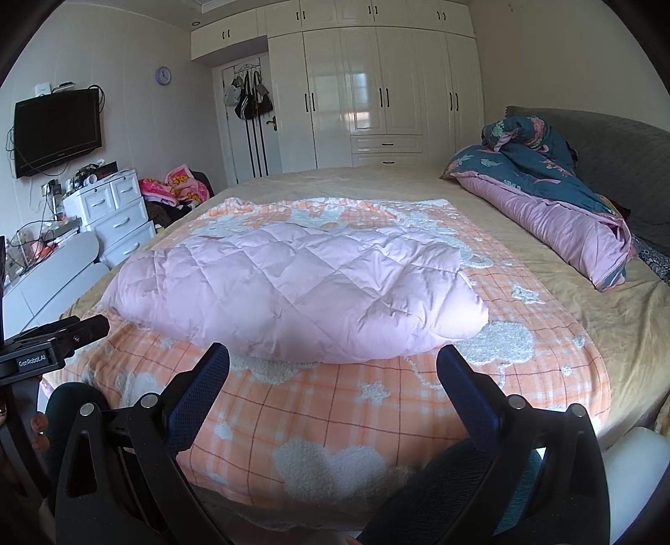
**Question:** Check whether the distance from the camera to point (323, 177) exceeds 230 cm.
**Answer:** Nope

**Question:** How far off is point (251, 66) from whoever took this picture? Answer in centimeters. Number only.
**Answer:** 242.7

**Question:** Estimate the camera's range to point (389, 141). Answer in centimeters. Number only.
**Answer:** 248.8

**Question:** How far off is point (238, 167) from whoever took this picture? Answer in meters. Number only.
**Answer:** 3.273

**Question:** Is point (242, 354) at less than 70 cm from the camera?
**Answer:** Yep

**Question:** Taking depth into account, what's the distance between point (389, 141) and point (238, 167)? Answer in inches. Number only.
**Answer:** 83.5

